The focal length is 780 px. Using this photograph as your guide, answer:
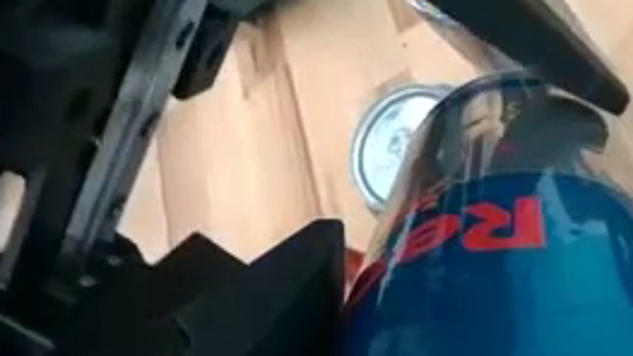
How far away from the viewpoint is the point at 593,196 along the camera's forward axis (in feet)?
0.298

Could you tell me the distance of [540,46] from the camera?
12.9 cm

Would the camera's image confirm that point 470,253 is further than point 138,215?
No

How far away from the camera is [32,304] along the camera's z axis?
174 mm

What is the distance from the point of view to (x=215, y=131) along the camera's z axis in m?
0.638

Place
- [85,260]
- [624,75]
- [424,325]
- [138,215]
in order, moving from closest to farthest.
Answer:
[424,325]
[85,260]
[624,75]
[138,215]

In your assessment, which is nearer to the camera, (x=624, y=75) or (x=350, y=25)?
(x=624, y=75)

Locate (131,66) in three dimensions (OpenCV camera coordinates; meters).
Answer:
(-0.034, -0.022, 0.157)

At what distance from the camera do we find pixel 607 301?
0.073m

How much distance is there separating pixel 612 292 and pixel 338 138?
48.6 centimetres

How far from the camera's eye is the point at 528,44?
12.9 cm

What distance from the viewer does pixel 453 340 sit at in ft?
0.237

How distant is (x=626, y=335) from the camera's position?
6.9 centimetres

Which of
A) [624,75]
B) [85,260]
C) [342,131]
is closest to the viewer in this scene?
[85,260]

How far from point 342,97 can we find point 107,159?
1.348 ft

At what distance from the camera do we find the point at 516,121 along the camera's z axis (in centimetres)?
11.5

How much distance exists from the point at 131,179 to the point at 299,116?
416 mm

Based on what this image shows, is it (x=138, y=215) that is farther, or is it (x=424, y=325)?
(x=138, y=215)

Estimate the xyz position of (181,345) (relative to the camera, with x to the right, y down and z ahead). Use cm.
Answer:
(-1.1, 1.4, 7.3)

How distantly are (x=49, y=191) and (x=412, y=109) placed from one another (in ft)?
0.598

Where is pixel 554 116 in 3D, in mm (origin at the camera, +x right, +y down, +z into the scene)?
(38, -10, 119)

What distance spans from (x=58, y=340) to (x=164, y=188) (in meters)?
0.492
